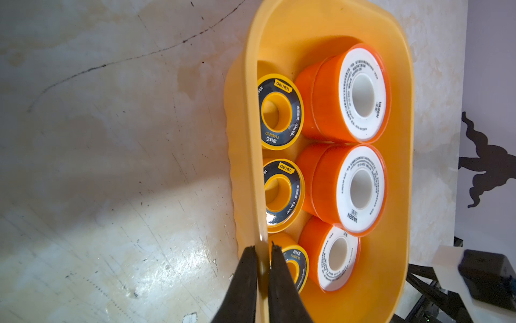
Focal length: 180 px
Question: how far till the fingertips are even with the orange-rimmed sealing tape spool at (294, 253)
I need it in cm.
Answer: About 4.2 centimetres along the axis.

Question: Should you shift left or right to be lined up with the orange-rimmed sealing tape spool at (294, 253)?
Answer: Right!

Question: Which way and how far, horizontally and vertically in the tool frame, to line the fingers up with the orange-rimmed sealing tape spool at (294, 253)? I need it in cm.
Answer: Go 3.0 centimetres right and 5.5 centimetres down.

